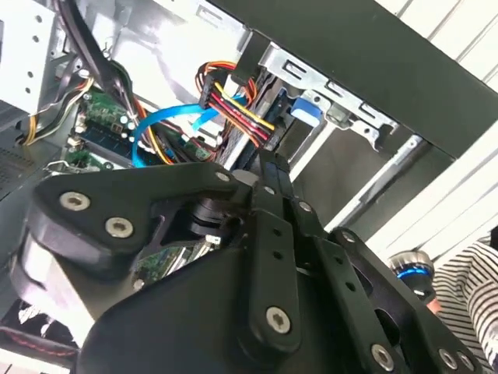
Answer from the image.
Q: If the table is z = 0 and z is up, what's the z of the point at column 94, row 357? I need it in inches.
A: approximately 12.0 inches
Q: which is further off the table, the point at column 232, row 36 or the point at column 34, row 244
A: the point at column 34, row 244
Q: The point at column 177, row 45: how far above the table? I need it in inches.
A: approximately 0.0 inches
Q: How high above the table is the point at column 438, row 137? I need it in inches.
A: approximately 7.0 inches
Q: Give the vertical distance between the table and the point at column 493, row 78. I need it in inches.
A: approximately 0.0 inches
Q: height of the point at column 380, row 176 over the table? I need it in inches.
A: approximately 6.7 inches
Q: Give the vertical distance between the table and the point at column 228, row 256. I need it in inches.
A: approximately 10.7 inches
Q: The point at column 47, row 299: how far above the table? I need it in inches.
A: approximately 11.3 inches
